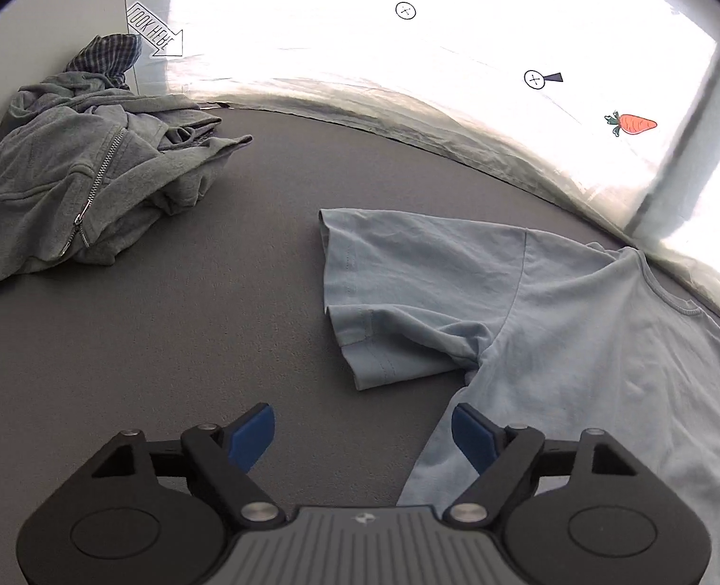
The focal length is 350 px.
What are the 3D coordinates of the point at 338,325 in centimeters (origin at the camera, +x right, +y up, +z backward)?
(-1.2, -1.9, -20.6)

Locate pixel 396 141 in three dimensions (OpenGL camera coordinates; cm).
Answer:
(5.0, 21.4, -46.8)

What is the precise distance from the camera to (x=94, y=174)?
234 millimetres

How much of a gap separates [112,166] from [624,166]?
1.950ft

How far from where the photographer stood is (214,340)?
0.701 ft

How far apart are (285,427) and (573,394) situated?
0.200 m

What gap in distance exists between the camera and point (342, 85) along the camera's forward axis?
0.477 meters

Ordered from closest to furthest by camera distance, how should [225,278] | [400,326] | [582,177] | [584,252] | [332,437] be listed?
[332,437] < [400,326] < [225,278] < [584,252] < [582,177]

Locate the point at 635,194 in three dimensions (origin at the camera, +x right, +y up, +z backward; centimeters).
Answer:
(38.3, 14.9, -37.2)

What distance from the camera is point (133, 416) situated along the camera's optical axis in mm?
169

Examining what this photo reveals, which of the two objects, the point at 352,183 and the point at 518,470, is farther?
the point at 352,183

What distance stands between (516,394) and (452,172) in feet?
1.027

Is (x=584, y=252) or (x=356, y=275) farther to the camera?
(x=584, y=252)

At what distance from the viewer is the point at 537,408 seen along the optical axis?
0.682 feet

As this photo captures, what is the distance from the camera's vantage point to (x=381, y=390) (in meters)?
0.208

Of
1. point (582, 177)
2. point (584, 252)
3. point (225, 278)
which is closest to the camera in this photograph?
point (225, 278)

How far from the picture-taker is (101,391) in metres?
0.173

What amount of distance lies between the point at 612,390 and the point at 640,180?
0.331m

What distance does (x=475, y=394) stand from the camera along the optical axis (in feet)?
0.642

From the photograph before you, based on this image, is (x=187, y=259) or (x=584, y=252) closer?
(x=187, y=259)

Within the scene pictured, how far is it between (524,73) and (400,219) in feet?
0.950

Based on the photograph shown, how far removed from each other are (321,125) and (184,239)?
0.976 feet

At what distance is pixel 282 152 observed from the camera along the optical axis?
399mm
